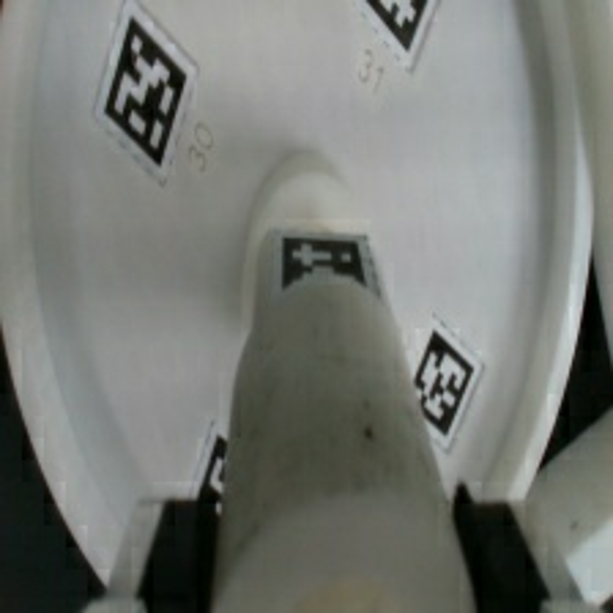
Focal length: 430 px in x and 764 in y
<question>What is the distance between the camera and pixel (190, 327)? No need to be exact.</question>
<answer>approx. 162 mm</answer>
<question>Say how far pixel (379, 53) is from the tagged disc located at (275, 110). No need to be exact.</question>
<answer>approx. 38 mm</answer>
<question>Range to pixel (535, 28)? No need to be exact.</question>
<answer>approx. 151 mm</answer>
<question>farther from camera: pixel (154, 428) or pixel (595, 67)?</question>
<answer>pixel (154, 428)</answer>
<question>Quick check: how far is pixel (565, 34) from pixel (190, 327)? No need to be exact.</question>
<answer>approx. 143 mm</answer>
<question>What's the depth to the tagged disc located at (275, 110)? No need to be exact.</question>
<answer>approx. 151 mm</answer>
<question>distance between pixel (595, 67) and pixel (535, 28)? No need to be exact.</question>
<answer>approx. 21 mm</answer>
